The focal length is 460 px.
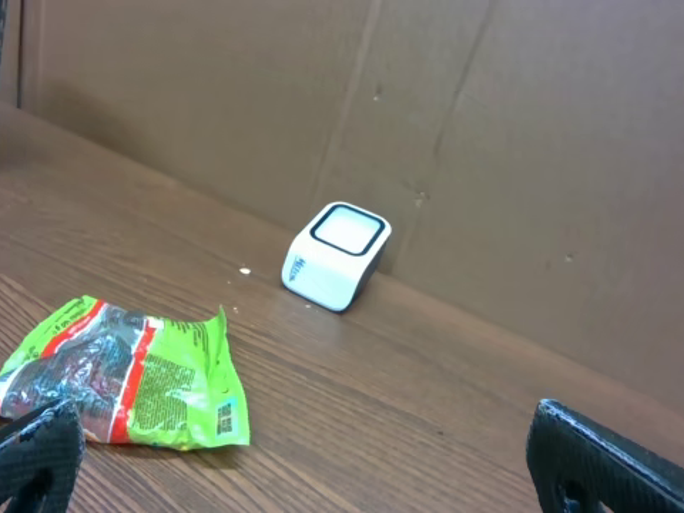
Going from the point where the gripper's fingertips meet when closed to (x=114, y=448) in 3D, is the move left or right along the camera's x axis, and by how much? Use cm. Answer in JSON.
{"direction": "left", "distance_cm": 13.8}

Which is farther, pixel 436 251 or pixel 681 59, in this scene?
pixel 436 251

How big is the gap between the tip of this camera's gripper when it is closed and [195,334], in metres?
0.28

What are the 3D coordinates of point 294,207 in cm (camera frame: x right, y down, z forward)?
(-7.4, -7.5, 70.5)

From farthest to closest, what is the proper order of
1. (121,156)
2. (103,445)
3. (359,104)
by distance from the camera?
(121,156)
(359,104)
(103,445)

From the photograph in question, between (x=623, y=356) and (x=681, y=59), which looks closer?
(x=681, y=59)

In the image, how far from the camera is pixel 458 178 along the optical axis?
1.981ft

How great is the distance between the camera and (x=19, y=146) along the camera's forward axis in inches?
27.67

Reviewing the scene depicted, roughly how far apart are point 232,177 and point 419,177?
30.2cm

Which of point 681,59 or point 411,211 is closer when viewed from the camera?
point 681,59

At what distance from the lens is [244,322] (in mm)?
453

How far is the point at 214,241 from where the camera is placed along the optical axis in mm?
596

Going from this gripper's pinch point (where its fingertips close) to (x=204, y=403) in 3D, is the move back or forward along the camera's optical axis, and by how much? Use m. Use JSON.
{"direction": "forward", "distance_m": 0.209}

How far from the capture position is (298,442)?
339mm

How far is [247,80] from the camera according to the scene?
68.7 centimetres

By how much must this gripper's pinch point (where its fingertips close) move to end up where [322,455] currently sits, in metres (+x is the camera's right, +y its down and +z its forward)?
(-0.006, 0.110, 0.241)

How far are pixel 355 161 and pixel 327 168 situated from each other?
0.150ft

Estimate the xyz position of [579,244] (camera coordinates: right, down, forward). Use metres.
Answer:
(0.279, -0.014, 0.569)

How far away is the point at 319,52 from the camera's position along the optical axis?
2.081 ft

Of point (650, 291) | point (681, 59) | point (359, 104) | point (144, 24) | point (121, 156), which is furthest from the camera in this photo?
point (121, 156)

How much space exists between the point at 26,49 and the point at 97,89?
0.703 ft

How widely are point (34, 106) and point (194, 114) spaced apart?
1.391 feet

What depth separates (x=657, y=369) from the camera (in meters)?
0.57

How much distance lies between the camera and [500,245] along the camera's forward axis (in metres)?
0.60

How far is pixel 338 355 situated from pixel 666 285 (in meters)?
0.38

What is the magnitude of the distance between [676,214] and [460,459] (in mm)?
368

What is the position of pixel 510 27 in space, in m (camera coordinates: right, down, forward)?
(0.192, -0.262, 0.543)
